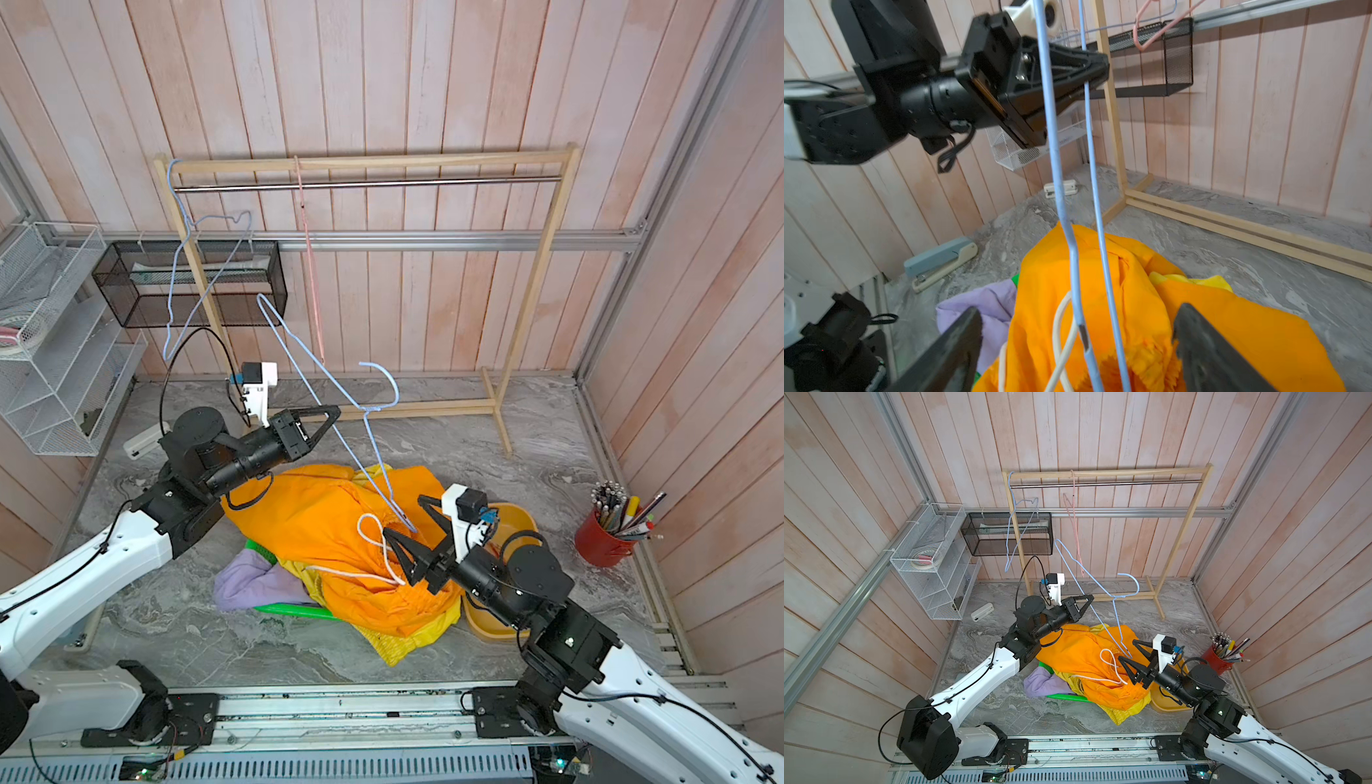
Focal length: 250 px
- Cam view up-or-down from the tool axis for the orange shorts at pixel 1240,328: down
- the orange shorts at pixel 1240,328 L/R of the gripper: right
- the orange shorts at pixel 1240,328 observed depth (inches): 8.8
